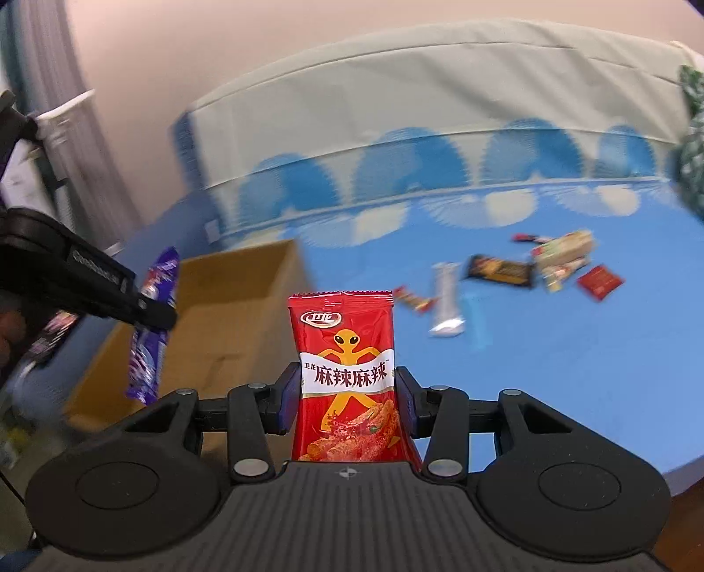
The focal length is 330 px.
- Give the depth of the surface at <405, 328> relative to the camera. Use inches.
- 18.4in from the camera.
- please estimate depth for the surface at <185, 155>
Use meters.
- Maybe 0.742m.
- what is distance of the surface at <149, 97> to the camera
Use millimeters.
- Approximately 784mm.
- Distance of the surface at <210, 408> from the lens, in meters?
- The camera is 0.087m from the surface at <210, 408>.
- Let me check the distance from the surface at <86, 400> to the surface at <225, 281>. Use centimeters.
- Close to 31.6cm.
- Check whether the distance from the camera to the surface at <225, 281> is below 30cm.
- No
